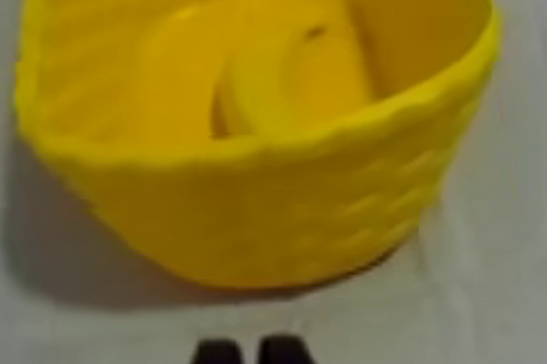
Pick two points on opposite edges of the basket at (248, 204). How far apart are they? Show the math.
Physical size ~ 19.3 cm
Edges: (19, 53), (497, 53)
Apparent size = 497 - 19 = 478 px
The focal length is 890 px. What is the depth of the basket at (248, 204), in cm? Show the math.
Depth = focal length * physical size / apparent size = 890 * 19.3 / 478 = 35.9 cm
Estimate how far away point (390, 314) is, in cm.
38.9
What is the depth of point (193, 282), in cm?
41.4
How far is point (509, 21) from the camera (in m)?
0.491
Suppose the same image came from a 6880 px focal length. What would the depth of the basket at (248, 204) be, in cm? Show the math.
Depth = focal length * physical size / apparent size = 6880 * 19.3 / 478 = 277.8 cm
